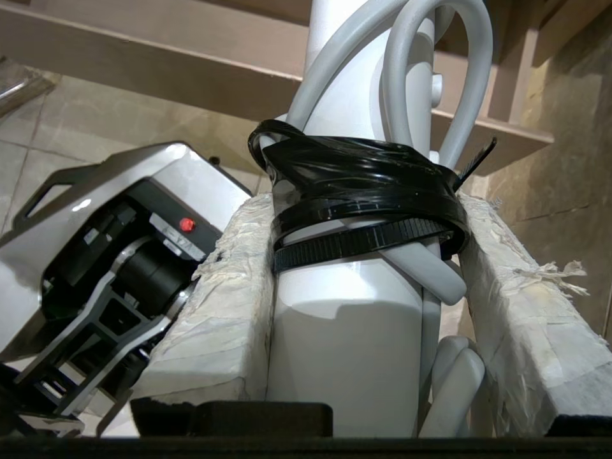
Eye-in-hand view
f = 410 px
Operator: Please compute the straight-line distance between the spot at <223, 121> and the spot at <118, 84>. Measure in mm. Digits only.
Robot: 268
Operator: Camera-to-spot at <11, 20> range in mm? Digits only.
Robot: 663
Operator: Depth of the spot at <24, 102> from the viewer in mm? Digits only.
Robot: 1086
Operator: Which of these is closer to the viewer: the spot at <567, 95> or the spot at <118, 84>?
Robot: spot at <567, 95>
